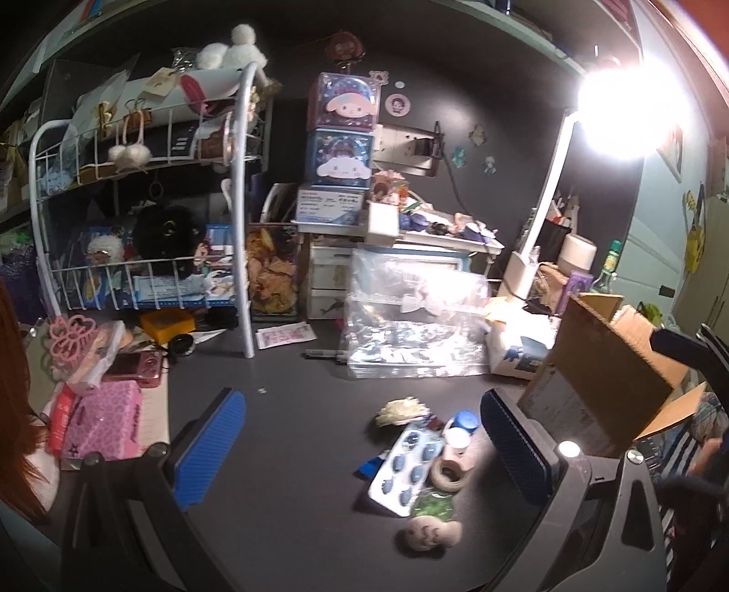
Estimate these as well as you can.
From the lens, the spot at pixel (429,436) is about 25.9 cm away.
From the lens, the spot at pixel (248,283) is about 40.1 cm away.
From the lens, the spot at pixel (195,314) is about 39.1 cm away.
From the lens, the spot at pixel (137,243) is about 25.2 cm away.
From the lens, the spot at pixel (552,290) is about 55.7 cm away.
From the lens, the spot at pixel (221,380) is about 31.3 cm away.
